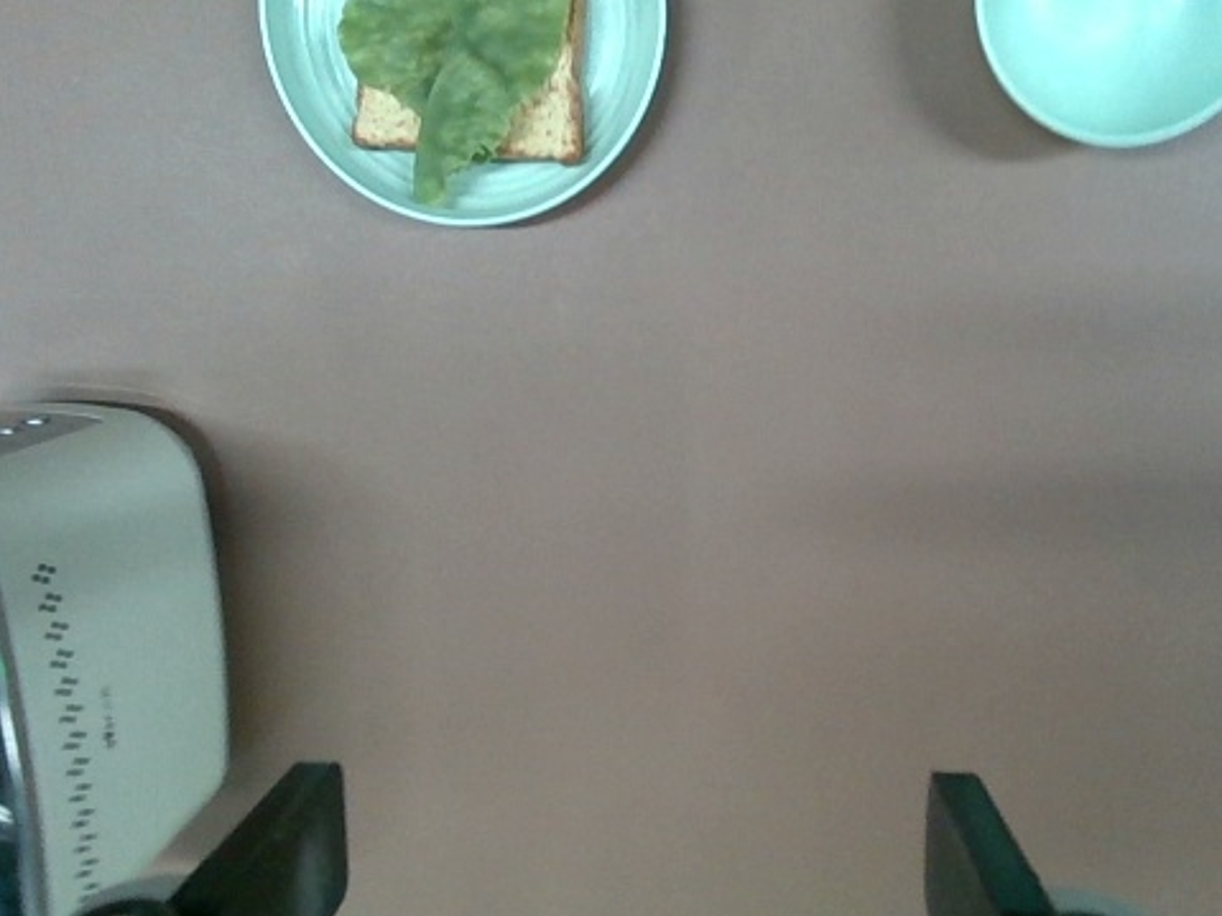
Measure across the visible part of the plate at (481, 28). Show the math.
Real span ~ 19.9 cm
Edge pixels: (261, 28), (667, 28)
Span in the image = 667 - 261 = 406 px
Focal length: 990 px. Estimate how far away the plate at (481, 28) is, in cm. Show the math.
Depth = focal length * real span / span in the image = 990 * 19.9 / 406 = 48.5 cm
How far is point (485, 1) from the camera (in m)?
0.47
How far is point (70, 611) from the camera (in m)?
0.44
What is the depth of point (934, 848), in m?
0.15
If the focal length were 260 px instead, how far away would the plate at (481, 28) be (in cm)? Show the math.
Depth = focal length * real span / span in the image = 260 * 19.9 / 406 = 12.7 cm
